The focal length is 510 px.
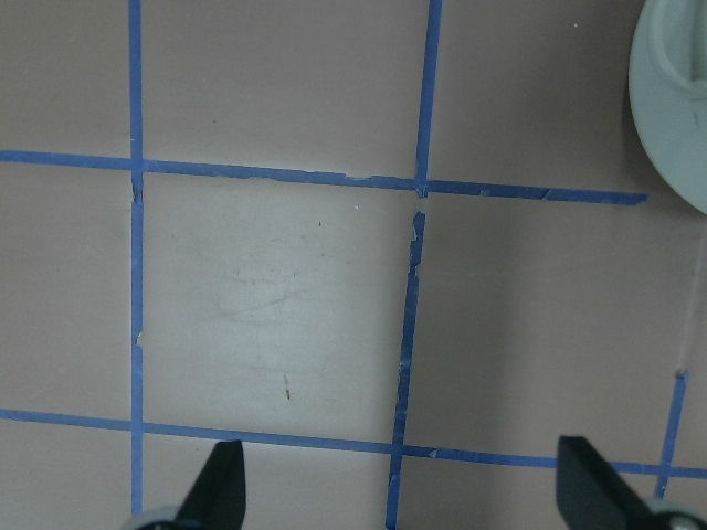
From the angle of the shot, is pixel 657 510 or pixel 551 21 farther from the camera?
pixel 657 510

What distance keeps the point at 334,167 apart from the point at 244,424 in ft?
0.792

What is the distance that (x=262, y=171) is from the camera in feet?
1.365

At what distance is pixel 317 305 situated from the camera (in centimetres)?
43.5

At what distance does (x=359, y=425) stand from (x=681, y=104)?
1.182ft

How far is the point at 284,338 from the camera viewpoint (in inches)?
17.38

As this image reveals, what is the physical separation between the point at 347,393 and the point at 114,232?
0.242 metres

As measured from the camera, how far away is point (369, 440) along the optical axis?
456 millimetres

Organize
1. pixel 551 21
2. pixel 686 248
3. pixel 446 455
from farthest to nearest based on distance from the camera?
pixel 446 455, pixel 686 248, pixel 551 21

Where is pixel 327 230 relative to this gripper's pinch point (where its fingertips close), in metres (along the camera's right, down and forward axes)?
(-0.037, -0.087, 0.262)

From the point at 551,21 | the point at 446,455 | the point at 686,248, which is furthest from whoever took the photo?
the point at 446,455

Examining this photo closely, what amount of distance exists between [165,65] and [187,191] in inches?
3.92

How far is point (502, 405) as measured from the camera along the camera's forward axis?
0.445 meters

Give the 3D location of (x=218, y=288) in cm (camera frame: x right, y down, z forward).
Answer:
(-11.9, 2.1, 43.6)

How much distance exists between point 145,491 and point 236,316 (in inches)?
7.68

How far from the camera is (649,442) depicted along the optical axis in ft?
1.463

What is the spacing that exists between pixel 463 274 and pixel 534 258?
0.059 m

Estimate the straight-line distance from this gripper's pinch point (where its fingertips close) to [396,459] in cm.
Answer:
32.1

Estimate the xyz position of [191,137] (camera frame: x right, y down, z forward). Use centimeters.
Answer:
(-13.5, -10.3, 41.3)

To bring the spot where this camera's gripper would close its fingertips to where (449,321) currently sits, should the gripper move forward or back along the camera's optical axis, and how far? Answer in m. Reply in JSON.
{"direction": "forward", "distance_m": 0.273}

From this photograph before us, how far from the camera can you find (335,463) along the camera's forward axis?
1.514 feet

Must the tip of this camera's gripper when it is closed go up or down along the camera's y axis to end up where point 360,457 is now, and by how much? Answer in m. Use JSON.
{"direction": "down", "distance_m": 0.116}

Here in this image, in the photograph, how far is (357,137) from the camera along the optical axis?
0.408m

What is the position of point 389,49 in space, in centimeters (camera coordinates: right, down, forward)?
(2.4, -16.6, 39.5)

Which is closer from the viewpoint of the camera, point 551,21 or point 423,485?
point 551,21

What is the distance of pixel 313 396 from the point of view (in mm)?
451
